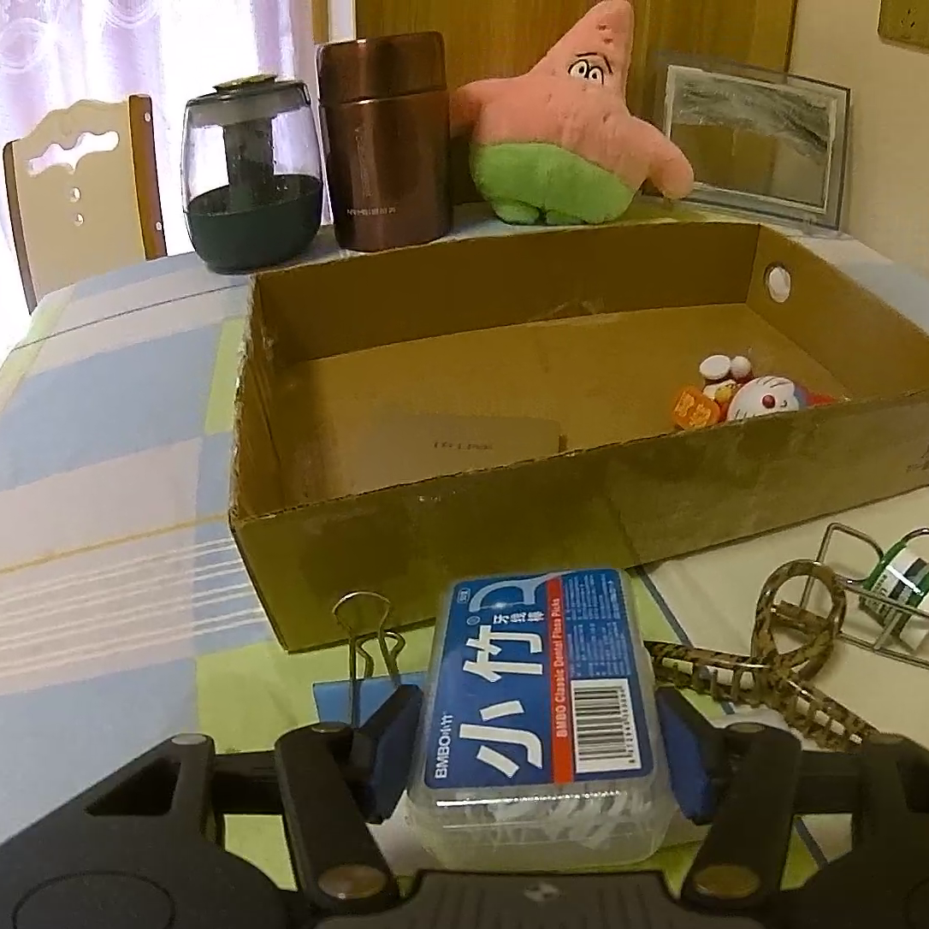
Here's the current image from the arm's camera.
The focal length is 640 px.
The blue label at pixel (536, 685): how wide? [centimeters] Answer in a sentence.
In reality, the blue label at pixel (536, 685) is 4.6 centimeters wide.
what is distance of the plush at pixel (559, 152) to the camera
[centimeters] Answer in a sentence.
The camera sees the plush at pixel (559, 152) at a depth of 47.4 centimeters.
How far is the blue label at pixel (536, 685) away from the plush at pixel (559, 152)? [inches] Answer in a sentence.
Between the blue label at pixel (536, 685) and the plush at pixel (559, 152), the distance is 19.5 inches.
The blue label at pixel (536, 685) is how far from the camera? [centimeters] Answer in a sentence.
The camera sees the blue label at pixel (536, 685) at a depth of 14.1 centimeters.
